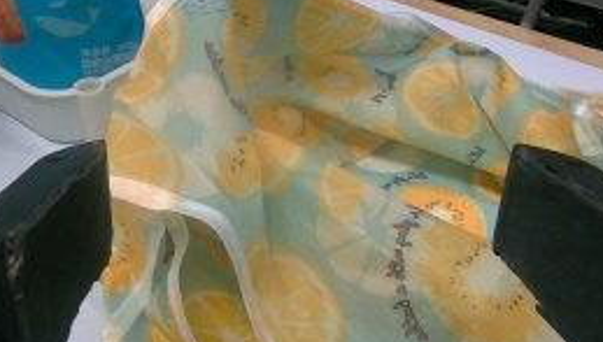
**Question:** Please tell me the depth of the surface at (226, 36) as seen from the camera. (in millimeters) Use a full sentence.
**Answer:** From the lens, the surface at (226, 36) is about 179 millimeters away.

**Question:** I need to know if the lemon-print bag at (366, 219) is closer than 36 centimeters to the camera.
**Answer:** Yep

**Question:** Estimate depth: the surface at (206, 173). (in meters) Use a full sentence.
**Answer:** Along the camera's viewing axis, the surface at (206, 173) is 0.155 meters out.

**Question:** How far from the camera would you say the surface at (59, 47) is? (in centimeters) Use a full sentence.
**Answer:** Looking through the camera, the surface at (59, 47) is about 28.5 centimeters away.

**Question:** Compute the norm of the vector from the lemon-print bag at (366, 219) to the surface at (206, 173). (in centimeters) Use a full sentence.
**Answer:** distance from the lemon-print bag at (366, 219) to the surface at (206, 173) is roughly 5.7 centimeters

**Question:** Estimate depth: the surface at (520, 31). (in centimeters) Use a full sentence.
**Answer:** The surface at (520, 31) is at a depth of 50.2 centimeters.

